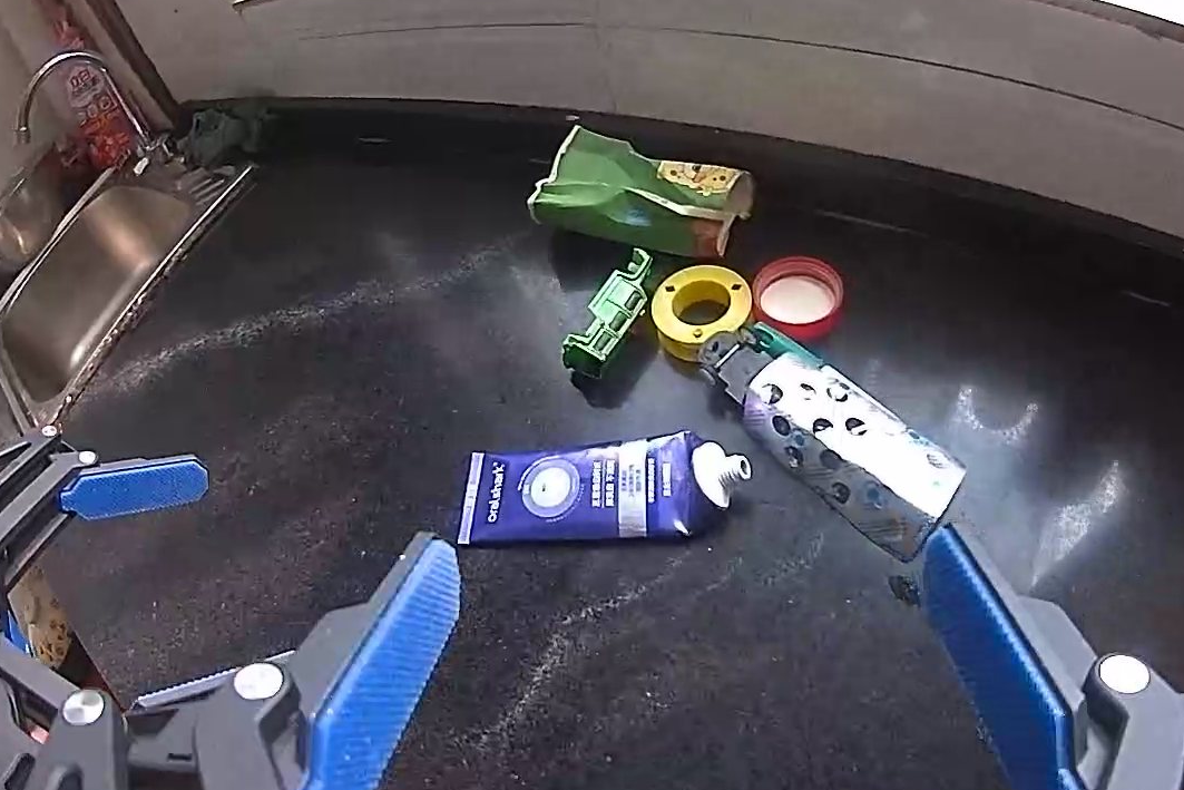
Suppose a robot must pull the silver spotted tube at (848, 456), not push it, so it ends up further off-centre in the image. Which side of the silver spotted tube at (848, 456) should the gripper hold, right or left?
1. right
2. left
1. right
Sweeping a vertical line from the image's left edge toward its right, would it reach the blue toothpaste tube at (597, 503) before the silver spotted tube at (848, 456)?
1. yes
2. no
1. yes
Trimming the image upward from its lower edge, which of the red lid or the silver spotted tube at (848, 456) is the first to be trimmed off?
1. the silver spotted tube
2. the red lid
1. the silver spotted tube
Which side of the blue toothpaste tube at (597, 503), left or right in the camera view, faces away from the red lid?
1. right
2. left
2. left
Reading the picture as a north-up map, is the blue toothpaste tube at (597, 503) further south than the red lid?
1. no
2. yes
2. yes
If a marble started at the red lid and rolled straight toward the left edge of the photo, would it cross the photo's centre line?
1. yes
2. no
1. yes
